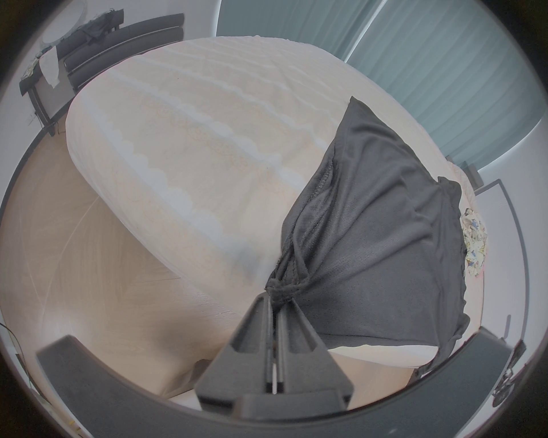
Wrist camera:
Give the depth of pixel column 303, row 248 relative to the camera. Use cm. 11.0
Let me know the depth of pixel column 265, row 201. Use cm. 11.7
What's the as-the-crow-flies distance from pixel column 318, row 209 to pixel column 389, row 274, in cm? 11.6
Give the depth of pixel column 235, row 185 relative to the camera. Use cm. 11.4
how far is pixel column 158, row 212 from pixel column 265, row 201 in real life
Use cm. 8.2
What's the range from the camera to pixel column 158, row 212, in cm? 9.1
